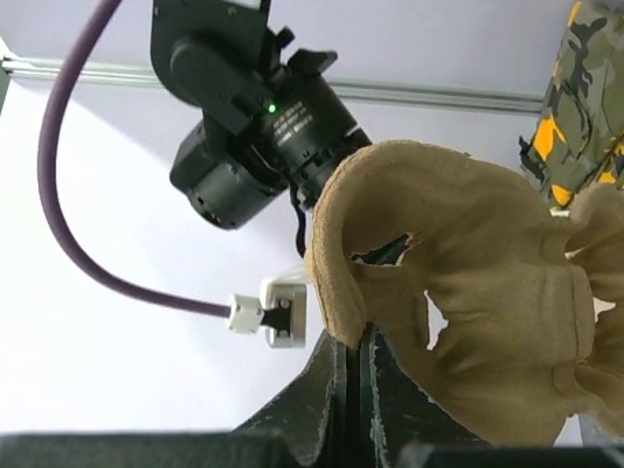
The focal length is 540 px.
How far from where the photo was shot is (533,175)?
0.87 metres

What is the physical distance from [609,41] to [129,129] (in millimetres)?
742

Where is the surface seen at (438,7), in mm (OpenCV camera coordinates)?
(193, -344, 820)

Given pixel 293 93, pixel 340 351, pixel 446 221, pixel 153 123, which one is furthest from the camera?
pixel 153 123

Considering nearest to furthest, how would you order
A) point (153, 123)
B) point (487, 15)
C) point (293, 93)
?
point (293, 93) < point (487, 15) < point (153, 123)

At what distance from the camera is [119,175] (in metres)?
0.91

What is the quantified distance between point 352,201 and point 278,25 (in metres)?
0.80

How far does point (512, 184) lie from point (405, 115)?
842mm

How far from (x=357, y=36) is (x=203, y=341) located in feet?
1.77

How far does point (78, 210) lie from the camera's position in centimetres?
88.4

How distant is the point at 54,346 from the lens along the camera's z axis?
806mm

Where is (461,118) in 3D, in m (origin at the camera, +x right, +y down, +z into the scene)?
(0.278, -0.214, 0.986)

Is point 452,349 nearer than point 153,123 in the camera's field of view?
Yes

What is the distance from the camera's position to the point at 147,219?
88.3 centimetres

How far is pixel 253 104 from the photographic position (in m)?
0.32

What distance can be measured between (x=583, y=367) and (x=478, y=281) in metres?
0.06

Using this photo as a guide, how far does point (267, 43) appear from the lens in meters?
0.32

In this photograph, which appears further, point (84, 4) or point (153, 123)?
point (153, 123)

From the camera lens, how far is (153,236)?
87.4 cm

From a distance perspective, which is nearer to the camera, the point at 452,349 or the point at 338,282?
the point at 338,282

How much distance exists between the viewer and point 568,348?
0.17 m

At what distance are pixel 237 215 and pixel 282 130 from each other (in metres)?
0.08

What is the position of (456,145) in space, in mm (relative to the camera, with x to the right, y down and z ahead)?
(263, -160, 966)
